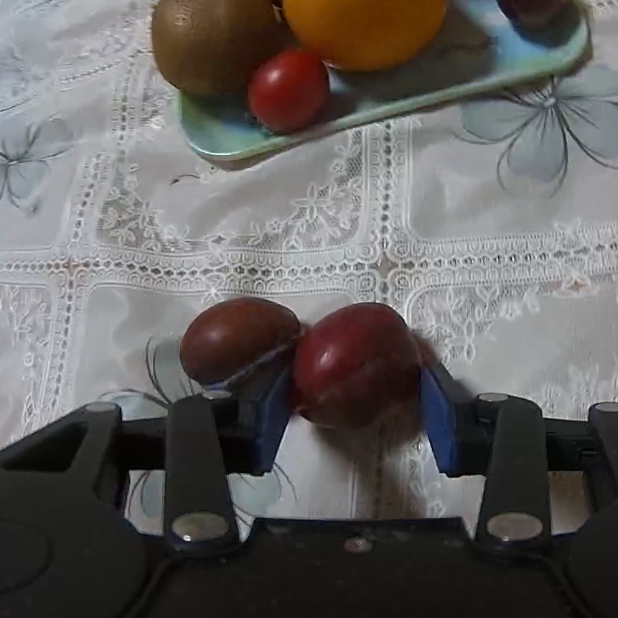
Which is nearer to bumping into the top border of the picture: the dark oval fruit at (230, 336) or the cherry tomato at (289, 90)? the cherry tomato
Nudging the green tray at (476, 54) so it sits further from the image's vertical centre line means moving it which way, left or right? right
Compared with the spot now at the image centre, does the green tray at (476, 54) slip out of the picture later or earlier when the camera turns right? later
